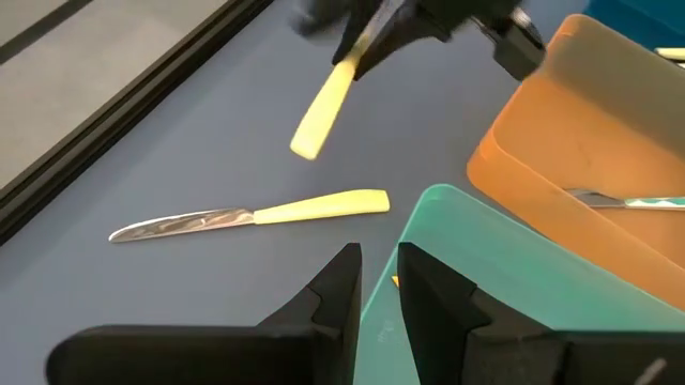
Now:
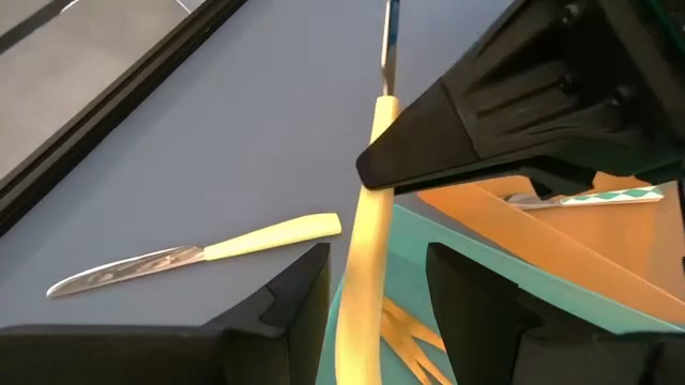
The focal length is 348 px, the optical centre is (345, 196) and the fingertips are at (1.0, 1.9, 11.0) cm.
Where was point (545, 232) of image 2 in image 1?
[602, 225]
